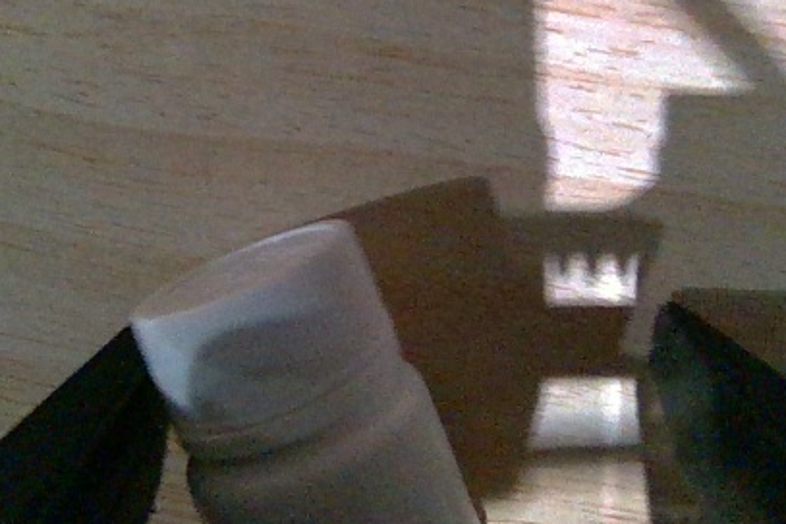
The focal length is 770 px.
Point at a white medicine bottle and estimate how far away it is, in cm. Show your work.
Location: (333, 499)
Endpoints: (195, 501), (433, 409)
Size in pixels = √((433 − 195)² + (501 − 409)²) = 255 px
True size ≈ 2.8 cm
Depth = focal length × true size / size in pixels = 770 × 2.8 / 255 = 8.5 cm
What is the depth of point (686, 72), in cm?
10.0
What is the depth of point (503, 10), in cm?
9.9
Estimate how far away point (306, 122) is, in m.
0.102
